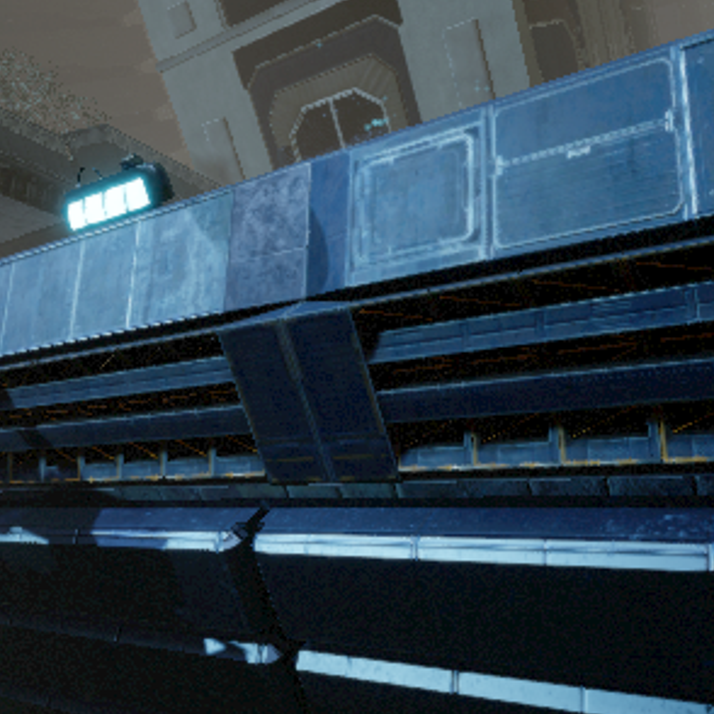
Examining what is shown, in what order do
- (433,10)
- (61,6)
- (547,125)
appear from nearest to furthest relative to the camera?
(547,125) < (433,10) < (61,6)

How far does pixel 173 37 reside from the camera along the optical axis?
85.8ft

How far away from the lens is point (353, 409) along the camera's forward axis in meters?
4.85

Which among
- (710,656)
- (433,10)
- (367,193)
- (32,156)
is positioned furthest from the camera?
(433,10)

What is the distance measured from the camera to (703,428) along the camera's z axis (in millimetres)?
4122

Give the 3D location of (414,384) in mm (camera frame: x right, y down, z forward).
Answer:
(308, 170, 4696)

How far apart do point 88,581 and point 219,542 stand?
160 cm

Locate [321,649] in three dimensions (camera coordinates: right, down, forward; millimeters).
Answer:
(-272, 2023, 5340)

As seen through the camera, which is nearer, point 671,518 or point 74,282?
point 671,518

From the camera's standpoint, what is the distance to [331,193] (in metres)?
5.05

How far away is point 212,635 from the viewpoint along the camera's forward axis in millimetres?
5834

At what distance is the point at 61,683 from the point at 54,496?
1846mm

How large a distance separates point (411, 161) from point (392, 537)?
2.22m

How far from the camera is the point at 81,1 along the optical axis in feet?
147

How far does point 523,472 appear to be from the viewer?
15.1ft

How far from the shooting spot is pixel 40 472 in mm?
6636

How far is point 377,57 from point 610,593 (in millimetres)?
22028

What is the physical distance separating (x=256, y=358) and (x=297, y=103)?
2177cm

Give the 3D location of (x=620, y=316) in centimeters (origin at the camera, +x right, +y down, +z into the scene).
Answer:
(126, -19, 400)

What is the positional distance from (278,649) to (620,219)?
369cm

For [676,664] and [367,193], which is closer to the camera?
[676,664]

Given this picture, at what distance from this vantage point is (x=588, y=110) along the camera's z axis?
13.6ft

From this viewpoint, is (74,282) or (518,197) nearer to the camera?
(518,197)
